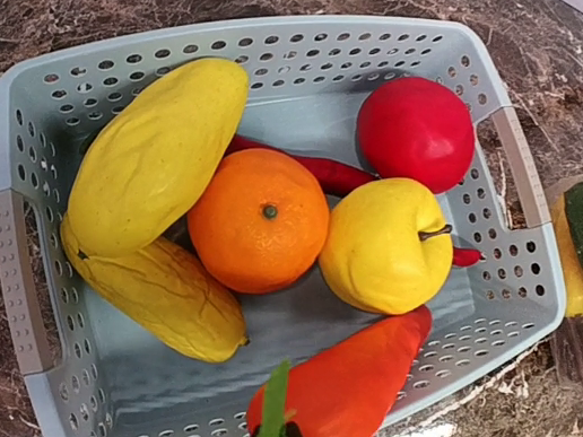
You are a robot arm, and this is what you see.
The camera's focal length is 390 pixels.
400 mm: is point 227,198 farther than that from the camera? no
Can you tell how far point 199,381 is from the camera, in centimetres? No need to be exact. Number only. 22
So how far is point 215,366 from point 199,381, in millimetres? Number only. 14
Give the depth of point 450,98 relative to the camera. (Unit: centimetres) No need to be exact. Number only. 23
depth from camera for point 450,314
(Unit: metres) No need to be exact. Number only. 0.27
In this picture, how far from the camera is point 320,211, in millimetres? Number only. 192
